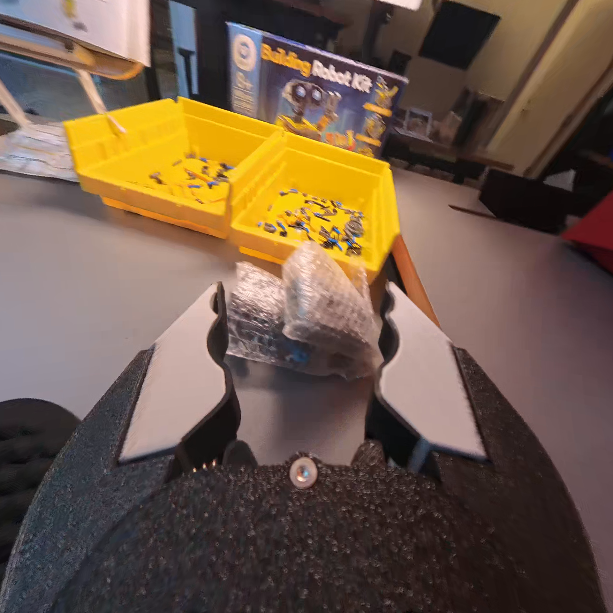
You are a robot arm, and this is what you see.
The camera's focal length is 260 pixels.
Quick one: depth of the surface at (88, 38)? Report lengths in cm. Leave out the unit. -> 30.3
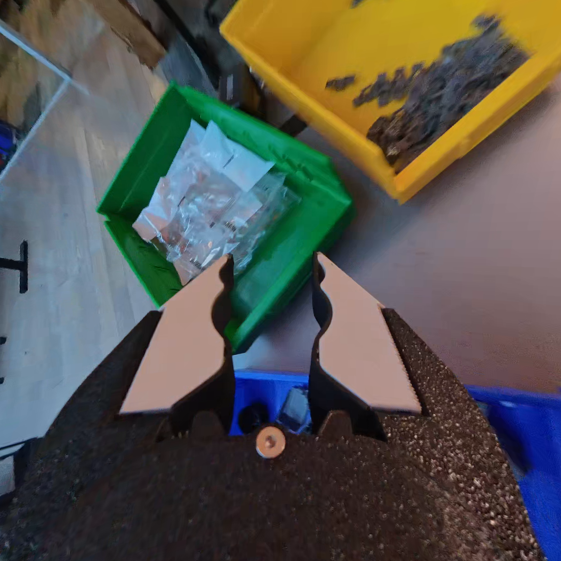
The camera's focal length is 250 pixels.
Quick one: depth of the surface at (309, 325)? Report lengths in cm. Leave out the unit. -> 29.3
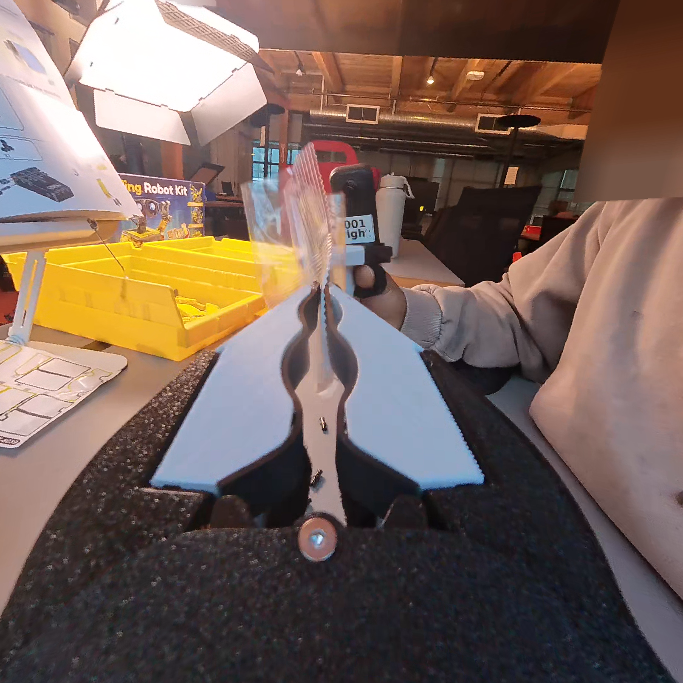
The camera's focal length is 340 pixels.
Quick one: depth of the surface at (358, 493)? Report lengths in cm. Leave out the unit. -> 7.8
